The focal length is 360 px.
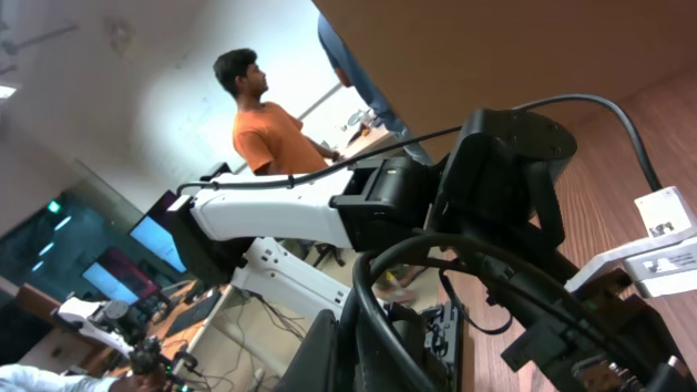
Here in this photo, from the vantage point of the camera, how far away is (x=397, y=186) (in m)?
0.280

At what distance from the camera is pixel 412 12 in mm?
732

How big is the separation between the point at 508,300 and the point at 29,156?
4.275 m

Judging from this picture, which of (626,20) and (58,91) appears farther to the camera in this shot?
(58,91)

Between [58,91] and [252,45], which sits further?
[58,91]

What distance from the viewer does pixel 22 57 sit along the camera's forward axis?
2811 millimetres

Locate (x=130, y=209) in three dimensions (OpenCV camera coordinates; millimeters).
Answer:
(-2094, 133, 3411)

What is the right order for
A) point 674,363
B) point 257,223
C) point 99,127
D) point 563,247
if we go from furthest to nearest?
1. point 99,127
2. point 563,247
3. point 257,223
4. point 674,363

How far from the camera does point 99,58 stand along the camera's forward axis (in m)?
2.751

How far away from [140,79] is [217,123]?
679 millimetres

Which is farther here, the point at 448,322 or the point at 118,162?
the point at 118,162

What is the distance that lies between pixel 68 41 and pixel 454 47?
10.542 ft

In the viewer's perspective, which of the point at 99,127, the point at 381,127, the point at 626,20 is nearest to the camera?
the point at 626,20

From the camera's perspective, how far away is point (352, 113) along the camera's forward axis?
2.623 meters

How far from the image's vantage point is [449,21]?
28.33 inches

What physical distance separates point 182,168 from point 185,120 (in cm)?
47.1

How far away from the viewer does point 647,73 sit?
0.672 metres

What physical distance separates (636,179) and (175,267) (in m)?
1.838

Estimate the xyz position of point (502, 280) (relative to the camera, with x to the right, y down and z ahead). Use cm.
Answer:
(10.3, 5.7, 24.1)

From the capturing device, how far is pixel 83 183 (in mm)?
3317

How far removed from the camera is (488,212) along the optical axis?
247 millimetres

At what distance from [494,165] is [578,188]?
1.633 ft

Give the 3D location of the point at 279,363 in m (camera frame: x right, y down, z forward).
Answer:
(-0.307, 0.751, 1.601)
